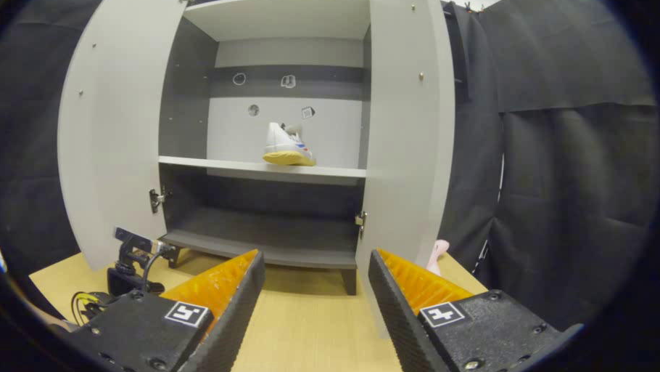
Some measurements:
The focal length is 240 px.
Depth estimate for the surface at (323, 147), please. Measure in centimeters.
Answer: About 69.6 cm
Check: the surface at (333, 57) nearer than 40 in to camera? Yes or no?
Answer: Yes
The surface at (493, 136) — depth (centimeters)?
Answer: About 93.1 cm
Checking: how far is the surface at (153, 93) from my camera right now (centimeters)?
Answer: About 35.2 cm
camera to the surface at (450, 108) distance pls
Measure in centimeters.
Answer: About 16.0 cm
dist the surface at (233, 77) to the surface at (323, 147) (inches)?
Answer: About 15.8 in
